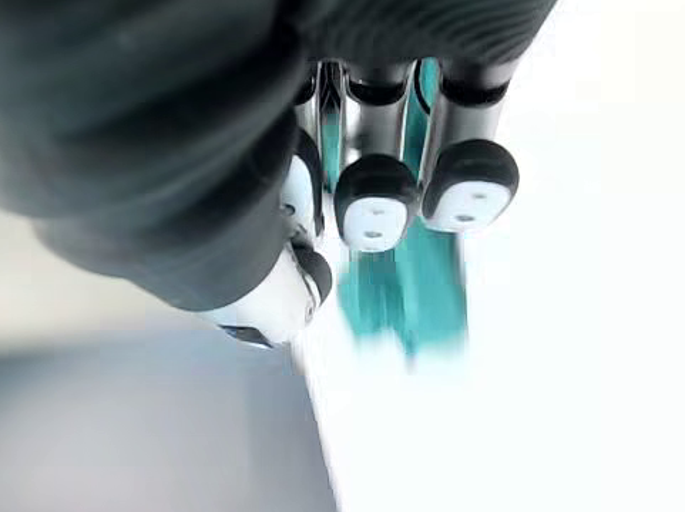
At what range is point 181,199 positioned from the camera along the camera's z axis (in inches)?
2.44

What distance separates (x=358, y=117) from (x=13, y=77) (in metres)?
0.088

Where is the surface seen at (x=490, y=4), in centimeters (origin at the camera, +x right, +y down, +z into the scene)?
(2.3, -3.8, 7.0)

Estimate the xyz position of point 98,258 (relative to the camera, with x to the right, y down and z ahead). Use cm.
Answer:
(-4.0, 0.0, 6.8)

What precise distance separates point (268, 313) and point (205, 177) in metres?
0.051

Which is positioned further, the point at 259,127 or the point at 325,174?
the point at 325,174

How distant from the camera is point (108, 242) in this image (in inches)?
2.57

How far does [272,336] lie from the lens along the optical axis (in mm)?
124

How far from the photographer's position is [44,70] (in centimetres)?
4.5

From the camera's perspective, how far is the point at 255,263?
8.5 cm

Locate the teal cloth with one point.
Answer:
(408,299)

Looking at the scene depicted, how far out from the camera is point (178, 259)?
0.070 m

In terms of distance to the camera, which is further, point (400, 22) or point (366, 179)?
point (366, 179)

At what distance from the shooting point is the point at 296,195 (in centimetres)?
11.7

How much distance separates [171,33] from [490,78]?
7.7 cm

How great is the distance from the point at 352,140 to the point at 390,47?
5.1 centimetres

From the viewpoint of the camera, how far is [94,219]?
0.200 feet
